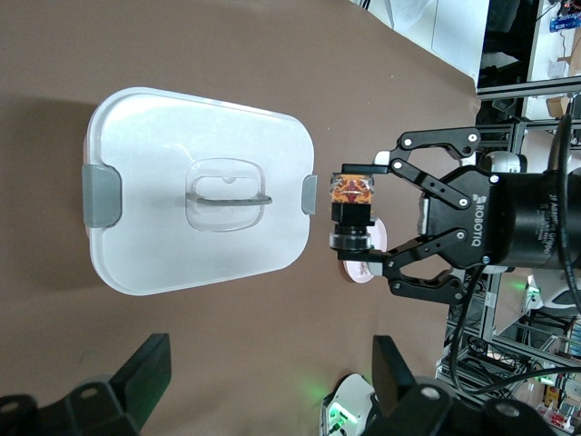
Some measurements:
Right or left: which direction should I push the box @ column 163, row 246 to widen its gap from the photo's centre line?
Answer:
Left.
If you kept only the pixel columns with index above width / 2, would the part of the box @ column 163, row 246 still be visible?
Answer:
No.
